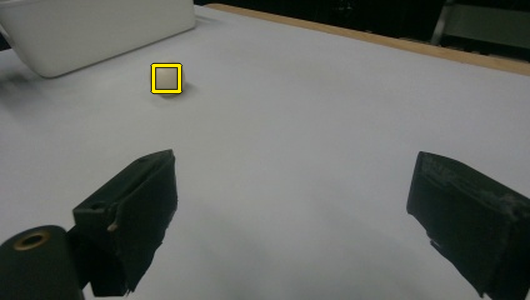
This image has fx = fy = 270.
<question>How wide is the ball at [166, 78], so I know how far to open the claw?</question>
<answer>1.5 in.</answer>
